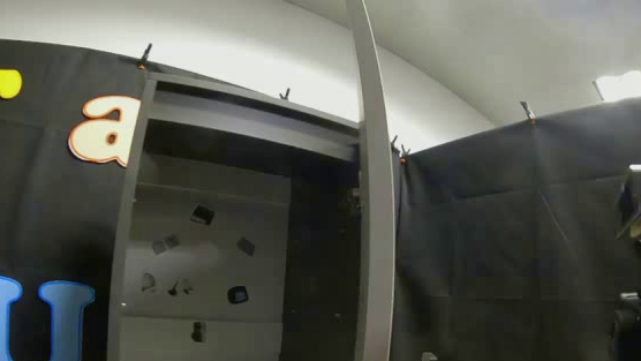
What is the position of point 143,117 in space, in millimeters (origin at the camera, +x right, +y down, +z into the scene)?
(-225, -107, 448)

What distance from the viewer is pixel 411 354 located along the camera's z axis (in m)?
1.194

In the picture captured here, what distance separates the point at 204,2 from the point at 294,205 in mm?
1171

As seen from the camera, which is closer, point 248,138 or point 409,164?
point 248,138

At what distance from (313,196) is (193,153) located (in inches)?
10.36

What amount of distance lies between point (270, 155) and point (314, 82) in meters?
0.965

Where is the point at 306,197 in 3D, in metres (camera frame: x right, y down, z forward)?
(-0.031, 0.042, 0.800)

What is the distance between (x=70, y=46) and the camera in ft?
2.767

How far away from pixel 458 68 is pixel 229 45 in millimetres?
1624

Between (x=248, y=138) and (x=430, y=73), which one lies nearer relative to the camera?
(x=248, y=138)

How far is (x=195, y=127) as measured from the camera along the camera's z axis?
0.536 m

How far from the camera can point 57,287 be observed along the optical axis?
60.9cm

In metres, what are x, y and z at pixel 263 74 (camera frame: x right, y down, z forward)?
(-0.197, -0.477, 1.382)

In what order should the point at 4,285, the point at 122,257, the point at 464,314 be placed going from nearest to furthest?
the point at 122,257, the point at 4,285, the point at 464,314

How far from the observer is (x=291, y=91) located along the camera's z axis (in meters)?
1.435

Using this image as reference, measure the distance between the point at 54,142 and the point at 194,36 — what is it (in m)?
0.750

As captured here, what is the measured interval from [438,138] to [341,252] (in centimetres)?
168.4

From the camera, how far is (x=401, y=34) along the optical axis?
210.3 centimetres

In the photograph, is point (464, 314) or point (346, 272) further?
point (464, 314)

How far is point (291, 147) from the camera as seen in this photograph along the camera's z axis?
0.609m

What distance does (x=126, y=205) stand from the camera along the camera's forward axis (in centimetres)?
38.7

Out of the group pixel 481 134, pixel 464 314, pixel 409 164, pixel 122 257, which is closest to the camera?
pixel 122 257

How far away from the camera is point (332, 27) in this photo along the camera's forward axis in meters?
1.891
